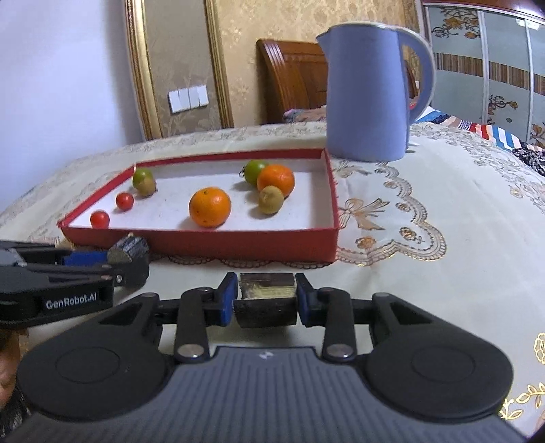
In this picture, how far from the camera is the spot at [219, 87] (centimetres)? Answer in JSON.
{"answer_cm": 102}
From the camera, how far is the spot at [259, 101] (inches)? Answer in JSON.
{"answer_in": 48}
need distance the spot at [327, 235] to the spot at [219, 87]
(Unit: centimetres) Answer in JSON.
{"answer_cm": 106}
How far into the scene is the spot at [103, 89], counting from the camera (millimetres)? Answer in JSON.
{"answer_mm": 802}
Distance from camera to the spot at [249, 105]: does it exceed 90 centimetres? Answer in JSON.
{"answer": true}
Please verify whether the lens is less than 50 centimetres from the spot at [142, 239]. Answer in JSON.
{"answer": true}
